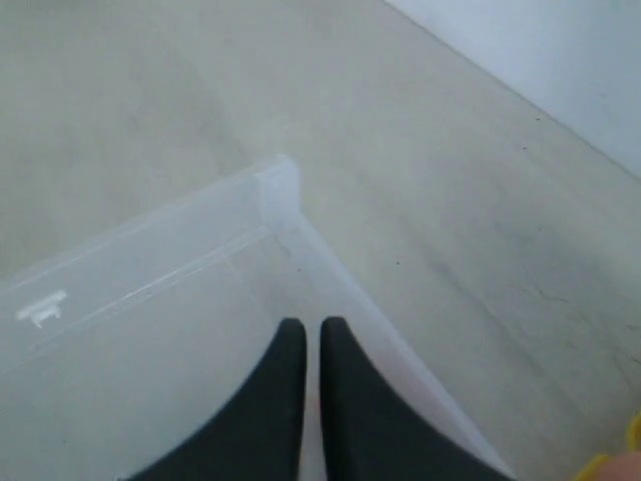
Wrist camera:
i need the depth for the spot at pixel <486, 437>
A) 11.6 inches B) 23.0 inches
A

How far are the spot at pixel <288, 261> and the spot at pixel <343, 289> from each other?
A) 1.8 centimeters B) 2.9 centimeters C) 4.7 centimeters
C

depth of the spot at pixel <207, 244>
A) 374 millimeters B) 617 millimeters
A

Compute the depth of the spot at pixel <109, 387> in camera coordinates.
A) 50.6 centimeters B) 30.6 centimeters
B

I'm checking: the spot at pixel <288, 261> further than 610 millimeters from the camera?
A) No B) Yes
A

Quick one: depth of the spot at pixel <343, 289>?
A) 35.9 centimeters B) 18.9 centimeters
A

